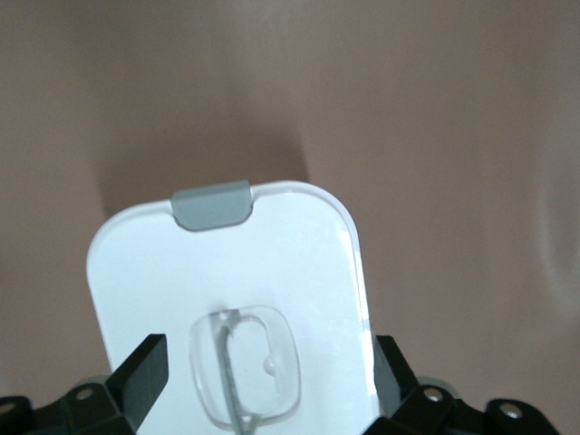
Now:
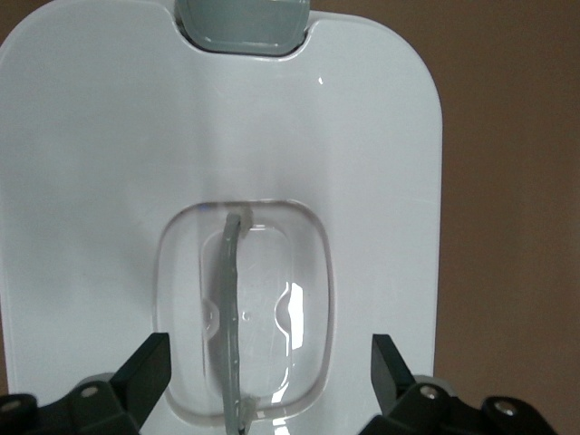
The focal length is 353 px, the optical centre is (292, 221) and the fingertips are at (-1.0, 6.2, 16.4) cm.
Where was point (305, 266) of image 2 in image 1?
[278, 338]
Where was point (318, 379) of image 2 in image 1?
[298, 398]
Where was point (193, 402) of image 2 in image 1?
[223, 418]
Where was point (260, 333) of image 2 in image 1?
[255, 379]
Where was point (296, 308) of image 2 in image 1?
[276, 362]
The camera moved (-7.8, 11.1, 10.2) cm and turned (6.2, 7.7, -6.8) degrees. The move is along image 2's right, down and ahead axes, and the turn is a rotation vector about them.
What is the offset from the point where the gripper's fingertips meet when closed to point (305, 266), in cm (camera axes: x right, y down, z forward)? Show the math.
Match in image 1: (278, 338)
Lens distortion: small
Without the rotation = (278, 338) rotated by (-6.2, -7.7, 6.8) degrees = (211, 379)
Shift in y = 379 - 266 = 113 px
Pixels from centre = 379 - 221 = 158 px
Depth = (focal length * move down - pixels from centre * move ahead) / shift = (353 * 11.1 - 158 * 10.2) / 113 = (3918.3 - 1611.6) / 113 = 2306.7 / 113 = 20.4 cm
Right of the camera = (x - centre x) * depth / focal length = (305 - 292) * 20.4 / 353 = 0.8 cm
Down from the camera = (y - centre y) * depth / focal length = (266 - 221) * 20.4 / 353 = 2.6 cm
From the fingertips = (right, down, depth) - fingertips = (0.8, 2.6, 20.4) - (-1.0, 6.2, 16.4) = (1.8, -3.6, 4.0) cm
Between the fingers? no
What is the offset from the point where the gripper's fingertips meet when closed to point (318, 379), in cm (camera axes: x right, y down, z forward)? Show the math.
Match in image 1: (298, 398)
Lens distortion: small
Without the rotation = (298, 398) rotated by (-6.2, -7.7, 6.8) degrees = (224, 448)
Shift in x = 224 - 318 = -94 px
Pixels from centre = 224 - 292 = -68 px
Depth = (focal length * move right - pixels from centre * move ahead) / shift = (353 * (-7.8) - (-68) * 10.2) / (-94) = (-2753.4 - (-693.6)) / (-94) = -2059.8 / (-94) = 21.9 cm
Right of the camera = (x - centre x) * depth / focal length = (318 - 292) * 21.9 / 353 = 1.6 cm
Down from the camera = (y - centre y) * depth / focal length = (379 - 221) * 21.9 / 353 = 9.8 cm
From the fingertips = (right, down, depth) - fingertips = (1.6, 9.8, 21.9) - (-1.0, 6.2, 16.4) = (2.6, 3.6, 5.5) cm
Between the fingers? no
